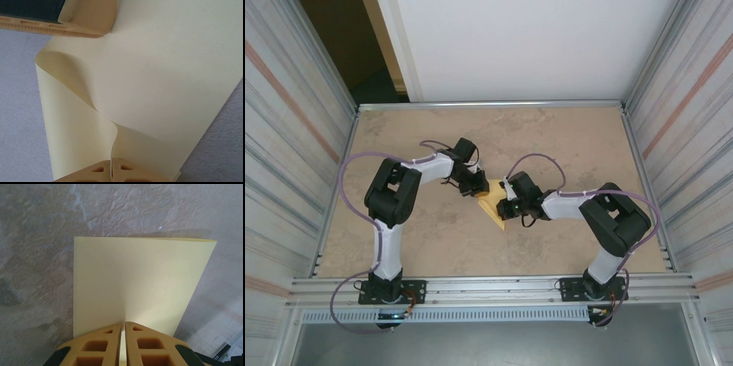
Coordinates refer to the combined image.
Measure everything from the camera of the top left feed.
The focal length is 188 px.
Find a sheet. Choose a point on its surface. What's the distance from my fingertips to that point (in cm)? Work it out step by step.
Where the fingertips would meet: at (113, 168), depth ≈ 9.4 cm
Sheet: at (165, 73), depth ≈ 8.7 cm
Ahead = object depth - fingertip depth = 8.7 - 9.4 = -0.7 cm
Right of the fingertips ≈ 2.4 cm
Down from the fingertips ≈ -4.7 cm
Distance = √(ahead² + right² + down²) = √((-0.7)² + 2.4² + (-4.7)²) = 5.3 cm
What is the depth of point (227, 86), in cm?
7.6
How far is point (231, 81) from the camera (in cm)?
7.6
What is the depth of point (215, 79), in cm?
7.8
